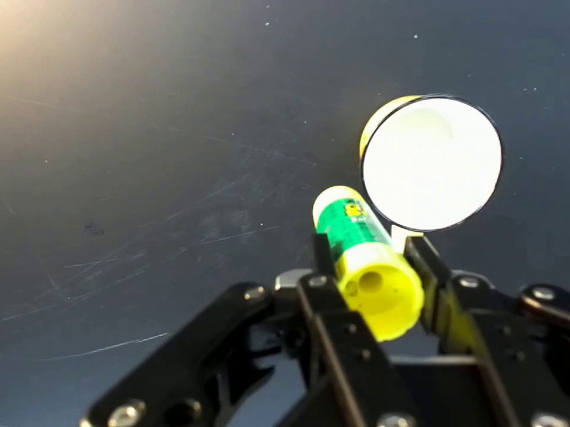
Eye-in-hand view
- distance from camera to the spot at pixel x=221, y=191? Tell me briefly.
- It's about 40.7 centimeters away.
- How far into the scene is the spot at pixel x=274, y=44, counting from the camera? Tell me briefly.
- I'd say 36.2 centimeters.
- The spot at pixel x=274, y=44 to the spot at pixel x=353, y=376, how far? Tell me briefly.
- Just about 32.9 centimeters.
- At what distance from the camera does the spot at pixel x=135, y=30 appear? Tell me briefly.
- It's roughly 36.9 centimeters from the lens.
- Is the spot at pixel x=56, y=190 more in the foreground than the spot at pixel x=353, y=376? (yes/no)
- no
